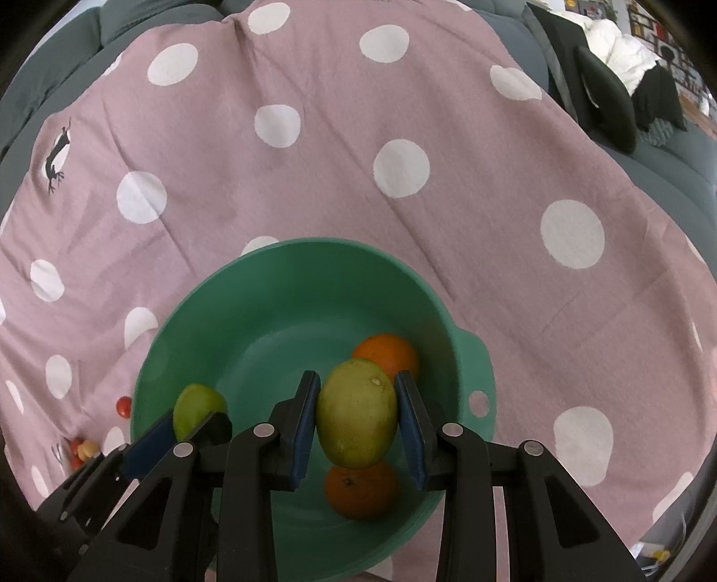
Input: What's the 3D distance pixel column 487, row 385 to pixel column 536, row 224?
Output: around 193 mm
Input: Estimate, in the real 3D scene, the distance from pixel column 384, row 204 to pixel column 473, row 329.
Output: around 161 mm
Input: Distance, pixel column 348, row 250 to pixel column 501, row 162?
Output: around 194 mm
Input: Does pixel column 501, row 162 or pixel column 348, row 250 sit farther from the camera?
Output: pixel column 501, row 162
